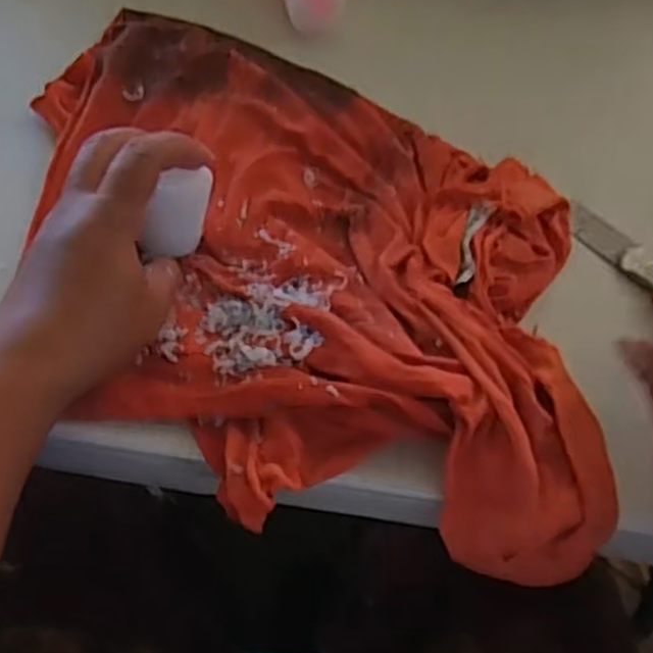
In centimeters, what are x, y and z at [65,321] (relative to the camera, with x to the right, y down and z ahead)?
(-11.2, -0.2, 32.5)

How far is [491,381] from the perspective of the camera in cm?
36.0

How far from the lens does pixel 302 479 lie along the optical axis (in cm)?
34.8

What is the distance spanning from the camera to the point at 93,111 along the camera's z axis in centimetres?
43.8

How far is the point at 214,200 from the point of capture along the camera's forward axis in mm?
416

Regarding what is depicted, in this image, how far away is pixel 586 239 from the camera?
1.464 feet

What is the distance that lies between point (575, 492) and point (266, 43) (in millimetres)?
311

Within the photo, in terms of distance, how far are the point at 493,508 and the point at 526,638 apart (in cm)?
16.2

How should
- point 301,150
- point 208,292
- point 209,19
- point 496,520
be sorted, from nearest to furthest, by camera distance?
point 496,520, point 208,292, point 301,150, point 209,19

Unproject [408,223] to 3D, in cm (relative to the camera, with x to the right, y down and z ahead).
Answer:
(4.1, -5.3, 42.5)

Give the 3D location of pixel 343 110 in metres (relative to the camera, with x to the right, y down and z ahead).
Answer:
(0.008, -0.124, 0.466)

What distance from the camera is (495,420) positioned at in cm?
35.5

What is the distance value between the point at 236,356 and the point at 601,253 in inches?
8.15

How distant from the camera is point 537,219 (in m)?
0.44

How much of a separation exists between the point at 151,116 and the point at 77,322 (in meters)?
0.17

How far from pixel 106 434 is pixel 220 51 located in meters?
0.25

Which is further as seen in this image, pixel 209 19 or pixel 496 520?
pixel 209 19

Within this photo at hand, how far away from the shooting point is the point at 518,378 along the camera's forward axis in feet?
1.20

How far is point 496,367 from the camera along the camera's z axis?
0.36 meters

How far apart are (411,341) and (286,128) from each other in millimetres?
156

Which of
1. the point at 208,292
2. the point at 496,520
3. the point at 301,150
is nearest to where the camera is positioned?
the point at 496,520

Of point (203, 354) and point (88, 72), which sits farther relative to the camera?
point (88, 72)

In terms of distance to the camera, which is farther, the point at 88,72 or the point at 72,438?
the point at 88,72
